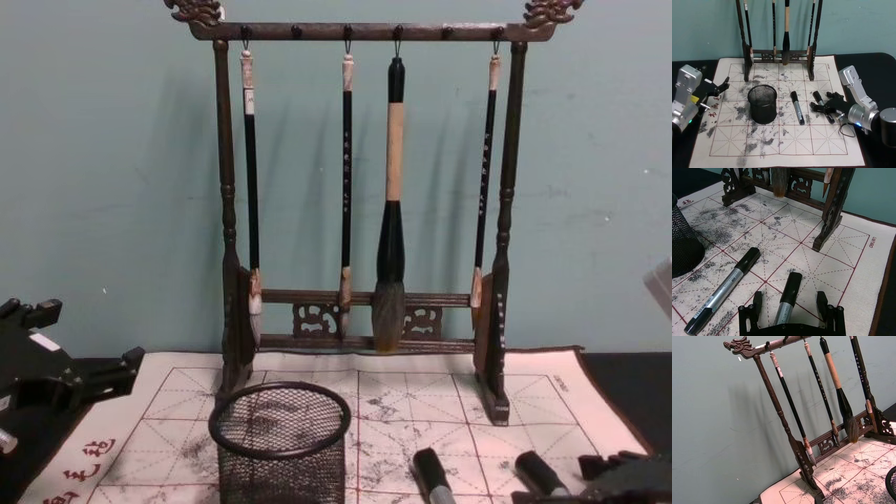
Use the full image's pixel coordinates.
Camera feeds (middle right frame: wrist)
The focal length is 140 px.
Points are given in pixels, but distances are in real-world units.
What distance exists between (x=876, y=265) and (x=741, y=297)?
0.215m

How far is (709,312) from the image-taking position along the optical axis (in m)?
0.162

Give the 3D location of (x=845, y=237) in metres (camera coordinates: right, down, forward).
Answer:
(0.120, -0.027, 0.265)

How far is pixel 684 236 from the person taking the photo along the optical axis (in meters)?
0.190

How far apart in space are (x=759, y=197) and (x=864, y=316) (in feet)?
1.129

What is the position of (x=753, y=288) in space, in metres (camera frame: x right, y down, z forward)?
(-0.042, 0.051, 0.196)

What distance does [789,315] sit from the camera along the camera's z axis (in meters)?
0.162

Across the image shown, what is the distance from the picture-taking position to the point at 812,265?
0.222 m

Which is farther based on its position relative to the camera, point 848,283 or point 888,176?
point 888,176

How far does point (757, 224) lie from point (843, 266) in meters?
0.185

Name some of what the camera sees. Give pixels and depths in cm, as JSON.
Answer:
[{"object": "marker", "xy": [790, 285], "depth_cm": 17.8}]

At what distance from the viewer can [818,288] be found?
0.643 feet

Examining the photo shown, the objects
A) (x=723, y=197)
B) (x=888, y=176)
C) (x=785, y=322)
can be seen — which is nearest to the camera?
(x=785, y=322)

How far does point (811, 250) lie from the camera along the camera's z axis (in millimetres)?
243

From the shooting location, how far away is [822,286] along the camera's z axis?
0.197m

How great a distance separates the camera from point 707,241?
0.255m

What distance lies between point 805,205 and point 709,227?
226 millimetres

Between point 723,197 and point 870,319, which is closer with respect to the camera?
point 870,319
